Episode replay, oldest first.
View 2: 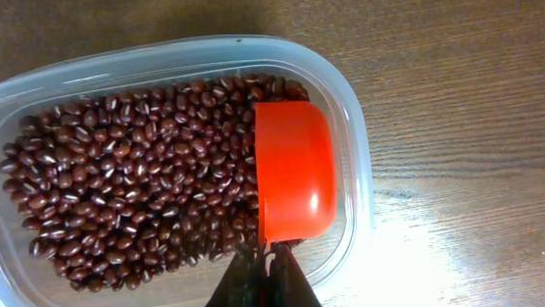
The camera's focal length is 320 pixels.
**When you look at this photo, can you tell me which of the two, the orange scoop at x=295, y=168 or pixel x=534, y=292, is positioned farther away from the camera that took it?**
Pixel x=534, y=292, it's more distant.

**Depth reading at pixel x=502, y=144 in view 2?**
The depth is 0.21 metres.

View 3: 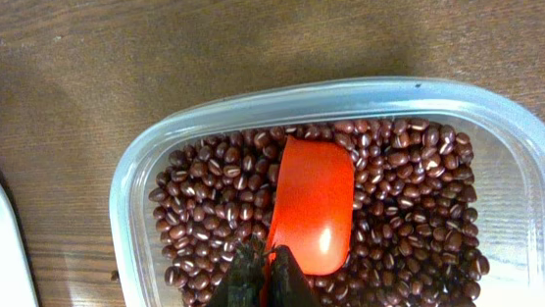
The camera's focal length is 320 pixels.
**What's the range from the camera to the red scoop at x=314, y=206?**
Maybe 0.12 metres.

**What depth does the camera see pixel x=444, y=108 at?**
It's about 0.10 metres away.

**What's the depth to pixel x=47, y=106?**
Around 0.22 metres.

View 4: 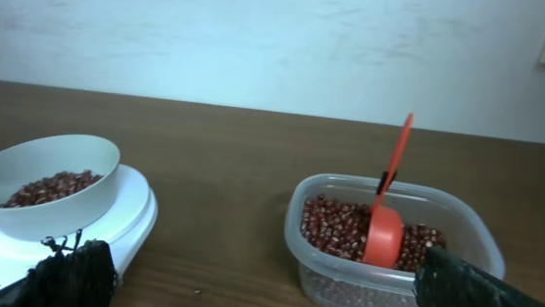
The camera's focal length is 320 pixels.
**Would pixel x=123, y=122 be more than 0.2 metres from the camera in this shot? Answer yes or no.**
Yes

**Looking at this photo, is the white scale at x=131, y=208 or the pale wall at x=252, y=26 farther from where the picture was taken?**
Farther: the pale wall

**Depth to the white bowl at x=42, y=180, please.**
It's roughly 0.32 metres from the lens.

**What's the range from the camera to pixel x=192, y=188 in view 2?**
The depth is 0.15 metres.

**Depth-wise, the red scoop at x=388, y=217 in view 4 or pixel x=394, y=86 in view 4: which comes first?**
Should be the red scoop at x=388, y=217 in view 4.

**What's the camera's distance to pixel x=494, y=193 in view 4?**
Estimated at 0.44 metres.

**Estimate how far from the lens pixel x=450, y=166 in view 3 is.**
It's about 0.13 metres away.

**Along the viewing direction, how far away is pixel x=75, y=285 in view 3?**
That's 0.24 metres.

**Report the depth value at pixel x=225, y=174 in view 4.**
Its depth is about 0.44 metres.

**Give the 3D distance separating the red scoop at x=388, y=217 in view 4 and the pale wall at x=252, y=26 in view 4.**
0.43 metres or so.

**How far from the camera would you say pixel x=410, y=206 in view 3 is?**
That's 0.13 metres.

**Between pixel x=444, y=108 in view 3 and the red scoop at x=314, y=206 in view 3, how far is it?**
About 0.05 metres apart.

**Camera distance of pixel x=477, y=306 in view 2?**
0.24 metres or so.

